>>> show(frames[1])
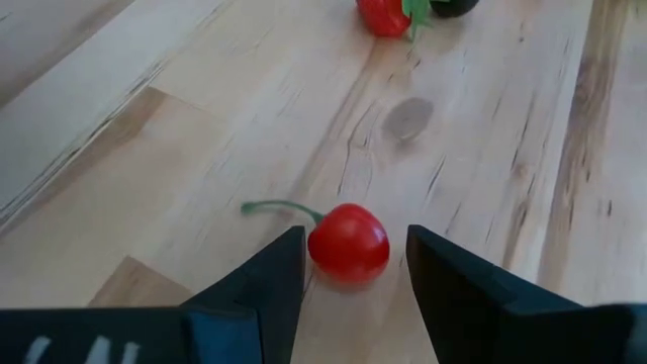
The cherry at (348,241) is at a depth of 0.099 m.
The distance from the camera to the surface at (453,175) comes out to 0.129 m.
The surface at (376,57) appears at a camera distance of 0.154 m.
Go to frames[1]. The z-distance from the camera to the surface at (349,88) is 0.145 m.
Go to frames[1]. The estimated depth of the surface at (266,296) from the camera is 0.063 m.
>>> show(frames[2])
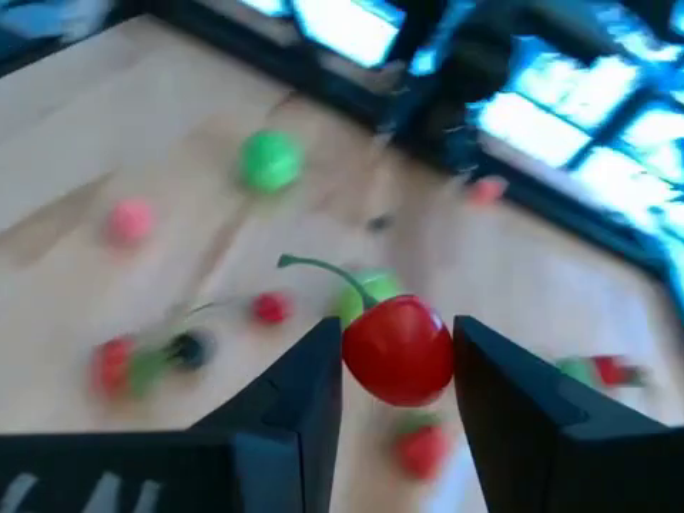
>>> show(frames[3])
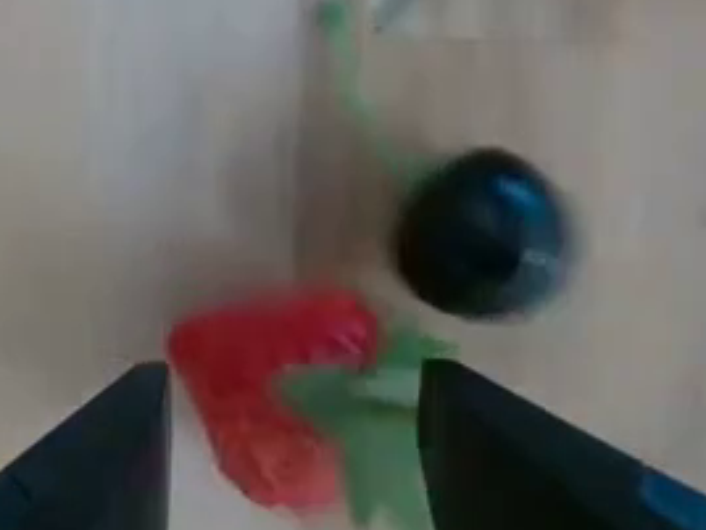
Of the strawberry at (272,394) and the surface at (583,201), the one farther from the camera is the surface at (583,201).
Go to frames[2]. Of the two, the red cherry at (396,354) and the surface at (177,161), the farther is the surface at (177,161).
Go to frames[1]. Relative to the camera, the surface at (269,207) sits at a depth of 0.120 m.
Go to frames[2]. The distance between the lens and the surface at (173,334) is 0.286 m.
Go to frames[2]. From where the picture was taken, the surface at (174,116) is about 0.419 m away.
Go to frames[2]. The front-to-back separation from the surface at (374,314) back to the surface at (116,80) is 0.316 m.
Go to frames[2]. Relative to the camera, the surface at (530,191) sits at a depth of 0.568 m.
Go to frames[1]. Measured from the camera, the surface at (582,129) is 0.140 m away.
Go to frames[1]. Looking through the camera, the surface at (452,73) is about 0.152 m away.
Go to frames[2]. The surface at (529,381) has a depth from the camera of 0.073 m.
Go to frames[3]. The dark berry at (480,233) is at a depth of 0.121 m.
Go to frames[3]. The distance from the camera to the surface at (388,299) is 0.136 m.
